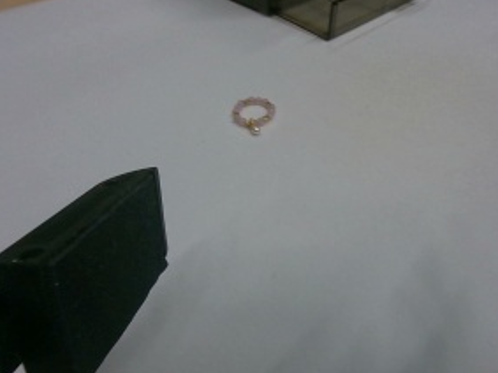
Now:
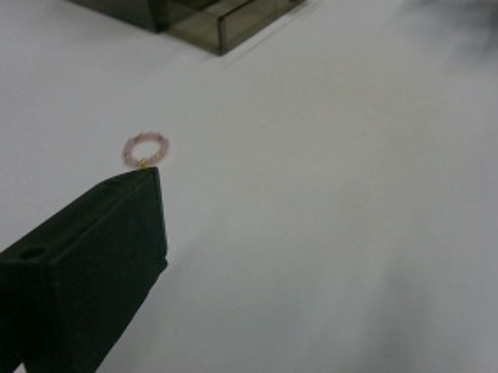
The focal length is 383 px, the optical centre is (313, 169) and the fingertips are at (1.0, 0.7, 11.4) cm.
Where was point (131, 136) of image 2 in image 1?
[240, 99]
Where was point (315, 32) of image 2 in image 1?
[421, 29]
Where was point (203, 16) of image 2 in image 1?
[314, 4]
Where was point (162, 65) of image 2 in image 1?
[272, 44]
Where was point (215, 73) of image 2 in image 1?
[319, 56]
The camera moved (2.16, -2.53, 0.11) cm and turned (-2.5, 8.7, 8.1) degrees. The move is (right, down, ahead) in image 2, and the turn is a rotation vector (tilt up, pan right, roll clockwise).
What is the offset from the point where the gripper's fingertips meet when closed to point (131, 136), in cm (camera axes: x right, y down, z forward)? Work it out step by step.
Same point in image 1: (240, 99)
Lens distortion: small
Without the rotation = (240, 99) rotated by (2.5, -8.7, -8.1) degrees = (166, 94)
Parallax in y = 94 - 136 = -42 px
Pixels from centre = 94 - 169 = -75 px
Depth = (focal length * move down - pixels from centre * move ahead) / parallax = (383 * (-2.53) - (-75) * 0.11) / (-42) = (-968.99 - (-8.25)) / (-42) = -960.74 / (-42) = 22.9 cm
Right of the camera = (x - centre x) * depth / focal length = (131 - 313) * 22.9 / 383 = -10.9 cm
Down from the camera = (y - centre y) * depth / focal length = (136 - 169) * 22.9 / 383 = -2.0 cm
From the fingertips = (right, down, depth) - fingertips = (-10.9, -2.0, 22.9) - (1.0, 0.7, 11.4) = (-11.9, -2.7, 11.5) cm
Would the fingertips close on that exact spot? no
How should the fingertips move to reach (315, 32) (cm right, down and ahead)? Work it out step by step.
Same point in image 1: (421, 29)
Lens distortion: small
Without the rotation = (421, 29) rotated by (2.5, -8.7, -8.1) degrees = (340, 4)
Parallax in y = 4 - 32 = -28 px
Pixels from centre = 4 - 169 = -165 px
Depth = (focal length * move down - pixels from centre * move ahead) / parallax = (383 * (-2.53) - (-165) * 0.11) / (-28) = (-968.99 - (-18.15)) / (-28) = -950.84 / (-28) = 34.0 cm
Right of the camera = (x - centre x) * depth / focal length = (315 - 313) * 34.0 / 383 = 0.2 cm
Down from the camera = (y - centre y) * depth / focal length = (32 - 169) * 34.0 / 383 = -12.2 cm
From the fingertips = (right, down, depth) - fingertips = (0.2, -12.2, 34.0) - (1.0, 0.7, 11.4) = (-0.8, -12.9, 22.6) cm
Would the fingertips close on that exact spot? no
